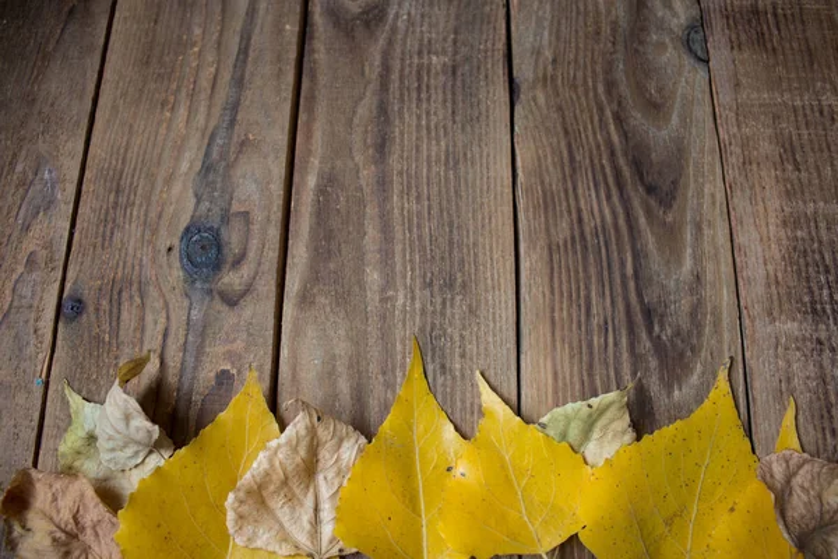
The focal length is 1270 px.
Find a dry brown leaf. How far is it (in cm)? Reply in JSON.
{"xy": [125, 431], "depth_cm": 54.5}
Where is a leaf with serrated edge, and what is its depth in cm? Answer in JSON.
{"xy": [90, 460], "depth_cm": 55.2}
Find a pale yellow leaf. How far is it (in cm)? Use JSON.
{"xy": [592, 425], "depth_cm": 54.4}
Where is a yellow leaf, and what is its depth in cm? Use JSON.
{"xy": [511, 488], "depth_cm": 52.4}
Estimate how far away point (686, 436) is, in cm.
52.3
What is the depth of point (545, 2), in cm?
63.9
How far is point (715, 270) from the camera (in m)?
0.583
